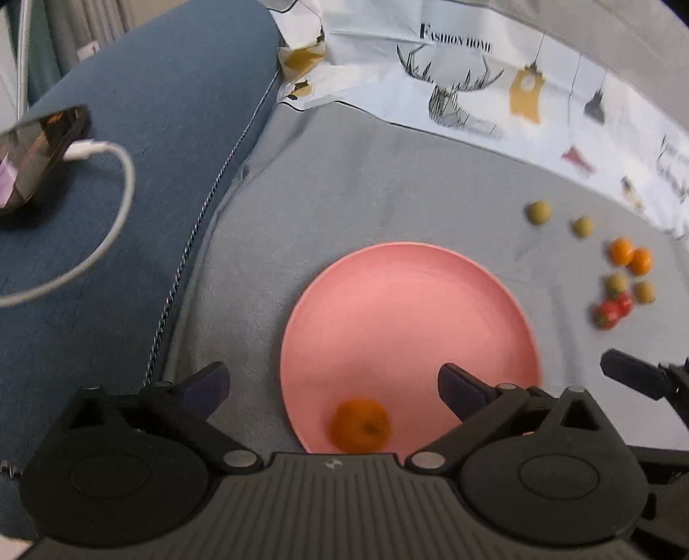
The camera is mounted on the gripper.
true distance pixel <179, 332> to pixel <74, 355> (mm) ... 96
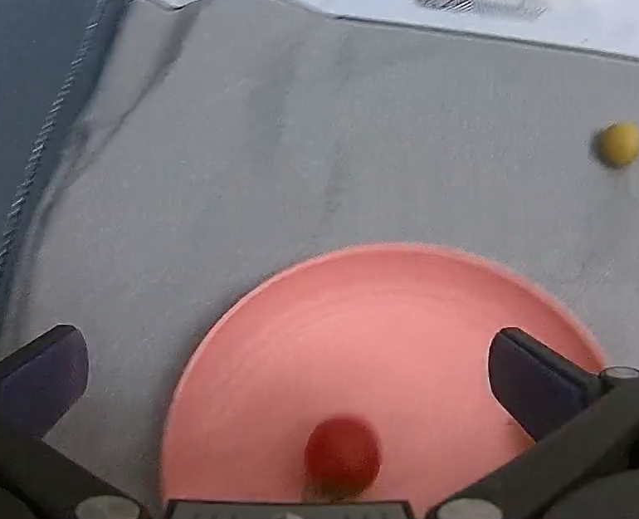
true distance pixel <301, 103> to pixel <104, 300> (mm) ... 177
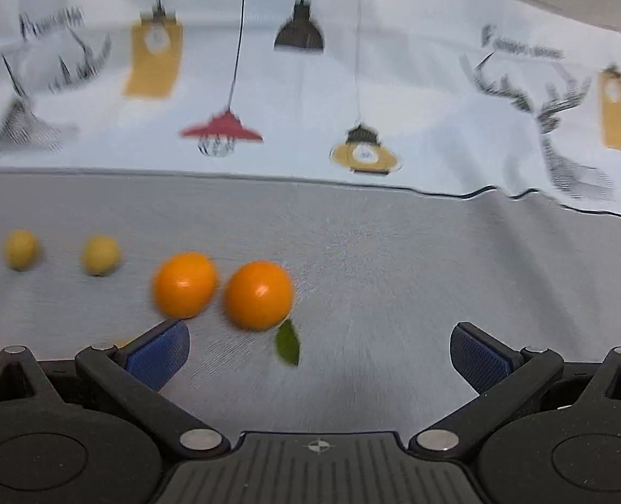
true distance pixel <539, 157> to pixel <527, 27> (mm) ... 212
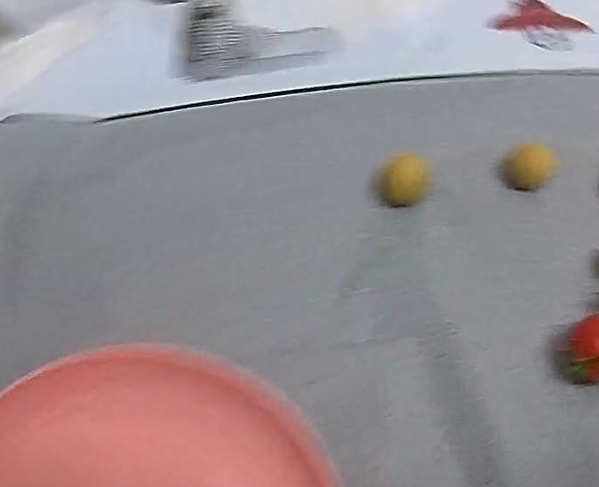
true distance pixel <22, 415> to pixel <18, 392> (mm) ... 11
